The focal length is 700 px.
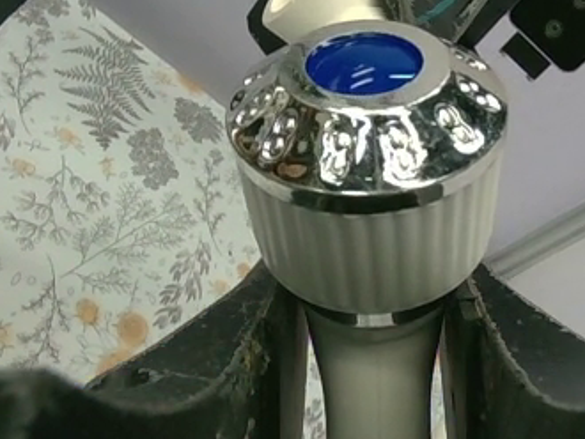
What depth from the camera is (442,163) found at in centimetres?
8.2

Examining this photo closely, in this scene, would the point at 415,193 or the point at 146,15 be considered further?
the point at 146,15

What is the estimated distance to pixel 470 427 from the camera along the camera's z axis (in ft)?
0.268

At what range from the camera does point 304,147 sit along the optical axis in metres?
0.085

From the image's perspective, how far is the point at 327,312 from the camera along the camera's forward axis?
0.105 metres

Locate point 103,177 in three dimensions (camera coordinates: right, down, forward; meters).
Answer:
(-0.165, -0.038, 0.641)

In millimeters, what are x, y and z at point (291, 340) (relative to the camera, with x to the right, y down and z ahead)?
(0, 17, 98)

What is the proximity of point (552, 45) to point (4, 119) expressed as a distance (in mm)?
469

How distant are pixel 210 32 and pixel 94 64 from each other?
6.16 inches

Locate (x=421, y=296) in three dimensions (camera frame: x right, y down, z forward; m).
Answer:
(0.018, 0.011, 0.098)

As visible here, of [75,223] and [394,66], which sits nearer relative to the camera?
[394,66]

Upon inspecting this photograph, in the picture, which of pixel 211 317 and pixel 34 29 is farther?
pixel 34 29

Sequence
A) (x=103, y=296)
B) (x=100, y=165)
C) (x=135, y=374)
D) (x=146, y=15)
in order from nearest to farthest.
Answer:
1. (x=135, y=374)
2. (x=103, y=296)
3. (x=100, y=165)
4. (x=146, y=15)

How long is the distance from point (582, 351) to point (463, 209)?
0.022m

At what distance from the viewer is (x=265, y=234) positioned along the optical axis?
0.319 feet

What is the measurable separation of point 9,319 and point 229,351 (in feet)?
1.580

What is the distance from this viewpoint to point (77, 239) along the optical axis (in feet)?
1.948

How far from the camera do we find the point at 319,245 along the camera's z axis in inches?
3.52

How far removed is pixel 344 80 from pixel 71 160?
57.4cm

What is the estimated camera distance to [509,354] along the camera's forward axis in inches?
3.18

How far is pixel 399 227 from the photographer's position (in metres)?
0.085

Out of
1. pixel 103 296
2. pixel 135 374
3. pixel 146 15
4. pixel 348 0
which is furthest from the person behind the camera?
pixel 146 15
